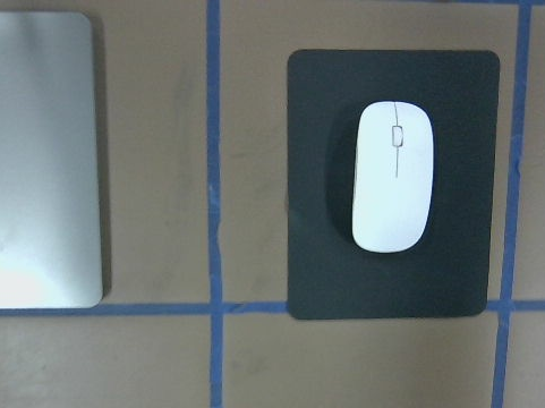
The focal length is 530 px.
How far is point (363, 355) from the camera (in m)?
0.43
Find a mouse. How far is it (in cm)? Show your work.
Pixel: (394, 142)
Opposite edges: (388, 251), (398, 102)
Size in the image = √((398 − 388)² + (251 − 102)²) = 149 px
Real size ≈ 11.1 cm
Distance from the camera = focal length × real size / size in the image = 530 × 11.1 / 149 = 39.5 cm
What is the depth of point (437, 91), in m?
0.40
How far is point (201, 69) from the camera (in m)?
0.39
